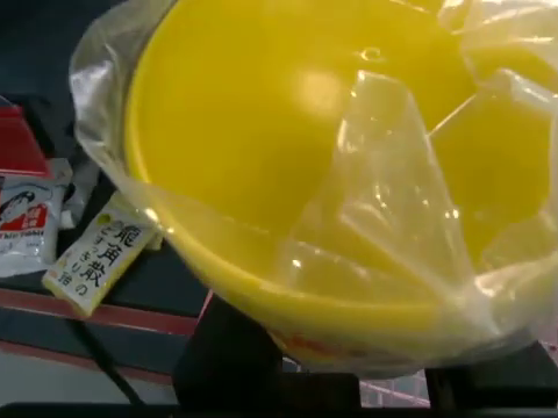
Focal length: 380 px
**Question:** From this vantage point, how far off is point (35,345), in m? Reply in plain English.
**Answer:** Looks like 1.088 metres.

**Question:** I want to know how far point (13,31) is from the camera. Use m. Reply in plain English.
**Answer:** Estimated at 0.231 metres.

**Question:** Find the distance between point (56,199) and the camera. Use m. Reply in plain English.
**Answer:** Approximately 0.698 metres.

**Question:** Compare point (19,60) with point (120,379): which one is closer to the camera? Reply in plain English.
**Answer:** That's point (19,60).

